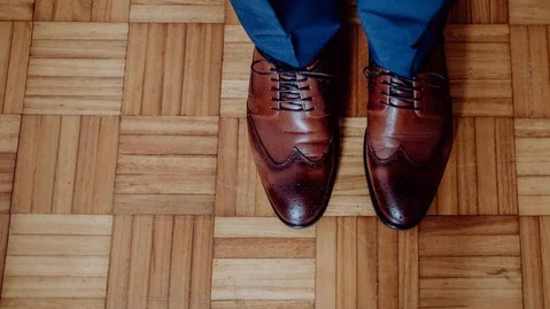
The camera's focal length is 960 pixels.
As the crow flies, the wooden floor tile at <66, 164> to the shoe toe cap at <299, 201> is 304 millimetres.
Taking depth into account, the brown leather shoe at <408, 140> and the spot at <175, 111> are 305 millimetres apart.
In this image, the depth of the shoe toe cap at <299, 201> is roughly 1157 millimetres.
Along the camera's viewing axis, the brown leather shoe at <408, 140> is 1149 millimetres out.
